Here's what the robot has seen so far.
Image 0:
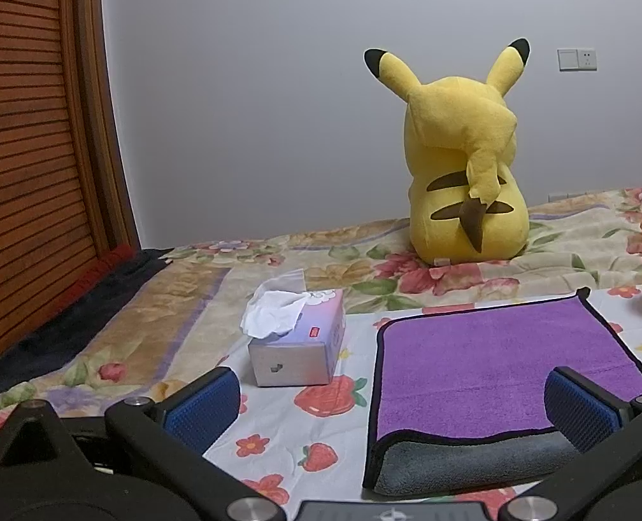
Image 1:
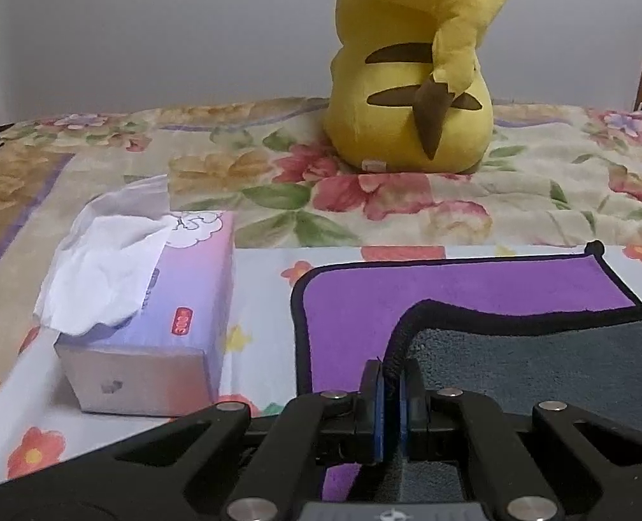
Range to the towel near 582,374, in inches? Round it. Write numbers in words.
Seven inches

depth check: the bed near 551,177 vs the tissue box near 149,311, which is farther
The bed

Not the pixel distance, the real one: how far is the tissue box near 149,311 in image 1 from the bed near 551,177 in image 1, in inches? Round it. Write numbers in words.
Twenty-three inches

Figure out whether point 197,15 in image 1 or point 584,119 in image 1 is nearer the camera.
Point 584,119 in image 1

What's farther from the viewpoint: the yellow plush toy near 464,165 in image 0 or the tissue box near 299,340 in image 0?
The yellow plush toy

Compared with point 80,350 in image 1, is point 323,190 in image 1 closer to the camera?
No

